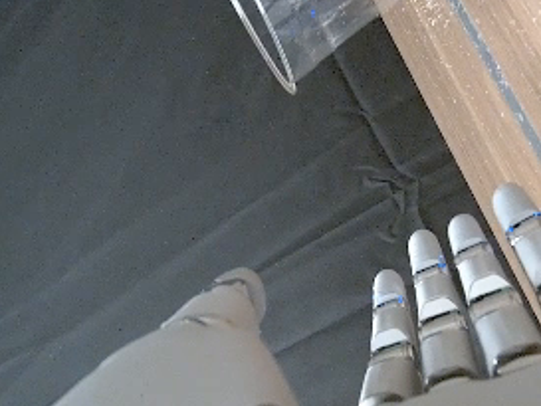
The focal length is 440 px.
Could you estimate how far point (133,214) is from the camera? 745 mm
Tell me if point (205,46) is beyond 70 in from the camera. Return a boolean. false
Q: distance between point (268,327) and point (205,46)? 438 mm
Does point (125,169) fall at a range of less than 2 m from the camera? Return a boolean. true
